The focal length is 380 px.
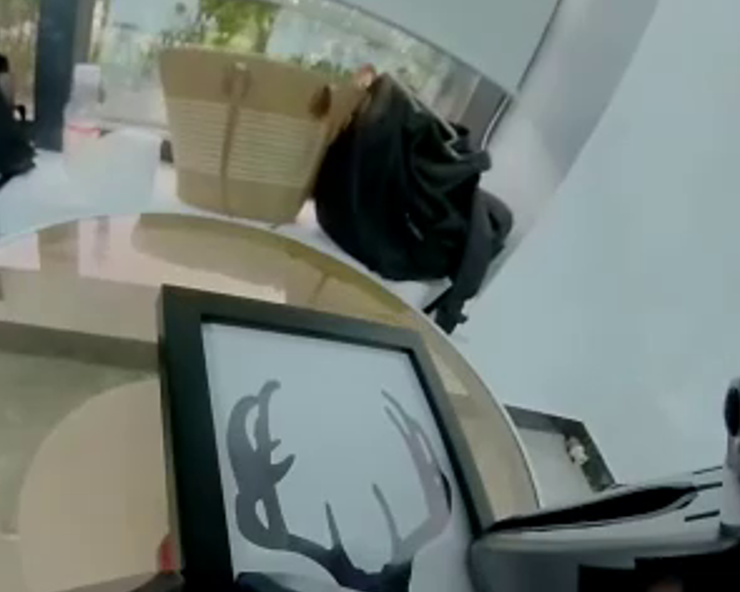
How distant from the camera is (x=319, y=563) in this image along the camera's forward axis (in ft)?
0.376

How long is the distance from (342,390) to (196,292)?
7.4 cm

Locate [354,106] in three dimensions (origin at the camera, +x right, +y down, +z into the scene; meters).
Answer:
(-0.009, -0.321, 0.663)

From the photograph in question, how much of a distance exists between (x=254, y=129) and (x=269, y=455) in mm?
590

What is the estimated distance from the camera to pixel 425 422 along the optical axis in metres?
0.182

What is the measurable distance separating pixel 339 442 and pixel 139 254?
1.287ft

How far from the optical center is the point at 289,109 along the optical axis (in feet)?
2.001

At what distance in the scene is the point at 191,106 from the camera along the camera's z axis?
544mm

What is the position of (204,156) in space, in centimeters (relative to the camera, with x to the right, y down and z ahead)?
(-25.0, -23.9, 58.3)

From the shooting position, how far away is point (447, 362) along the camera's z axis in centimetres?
49.8

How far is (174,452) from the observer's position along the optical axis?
0.337ft

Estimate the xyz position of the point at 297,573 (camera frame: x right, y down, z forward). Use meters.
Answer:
(-0.018, 0.093, 0.107)

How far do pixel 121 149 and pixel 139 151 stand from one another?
0.096ft

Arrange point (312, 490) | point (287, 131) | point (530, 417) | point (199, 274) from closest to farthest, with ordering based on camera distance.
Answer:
1. point (312, 490)
2. point (199, 274)
3. point (287, 131)
4. point (530, 417)

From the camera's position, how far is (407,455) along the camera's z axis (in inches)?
6.48

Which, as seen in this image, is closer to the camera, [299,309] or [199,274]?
[299,309]

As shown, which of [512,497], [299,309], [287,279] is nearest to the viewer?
[299,309]

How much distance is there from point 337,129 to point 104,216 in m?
0.432

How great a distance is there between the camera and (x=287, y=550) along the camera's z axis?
11.0 centimetres

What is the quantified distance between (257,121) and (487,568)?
2.080 ft

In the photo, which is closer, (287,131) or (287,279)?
(287,279)

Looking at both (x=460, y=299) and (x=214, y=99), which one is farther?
(x=460, y=299)

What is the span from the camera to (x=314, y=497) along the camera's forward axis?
0.127m
